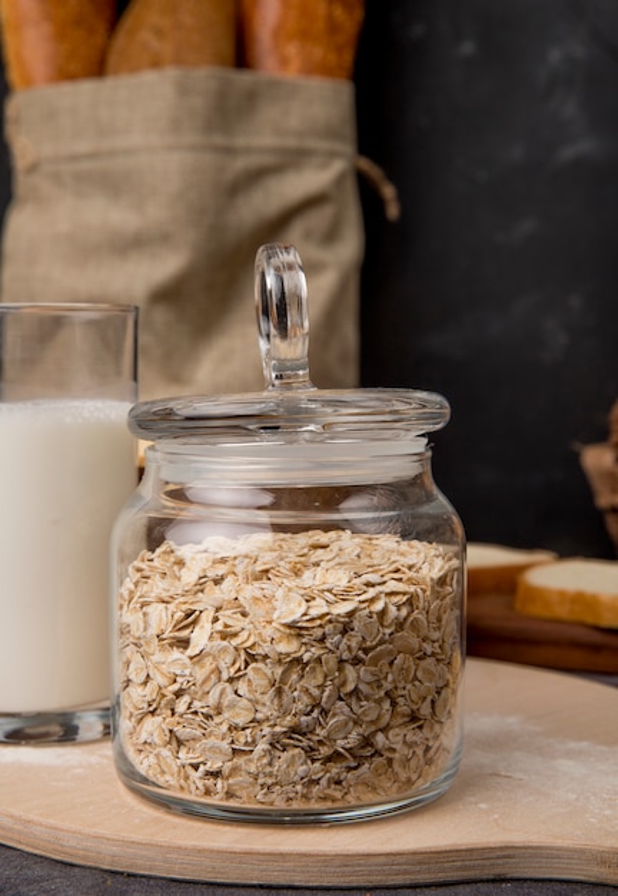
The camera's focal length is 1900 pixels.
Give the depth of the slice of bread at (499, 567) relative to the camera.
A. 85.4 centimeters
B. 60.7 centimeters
A
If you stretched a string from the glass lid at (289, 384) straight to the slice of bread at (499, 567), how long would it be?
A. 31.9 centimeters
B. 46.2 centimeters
A
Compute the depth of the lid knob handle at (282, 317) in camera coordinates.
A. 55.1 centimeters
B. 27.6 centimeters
A
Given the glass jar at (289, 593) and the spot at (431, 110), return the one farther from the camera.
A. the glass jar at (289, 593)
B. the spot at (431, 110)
B
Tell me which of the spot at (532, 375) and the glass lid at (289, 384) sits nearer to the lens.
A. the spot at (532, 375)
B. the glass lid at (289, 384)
B
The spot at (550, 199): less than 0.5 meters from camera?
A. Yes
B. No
B
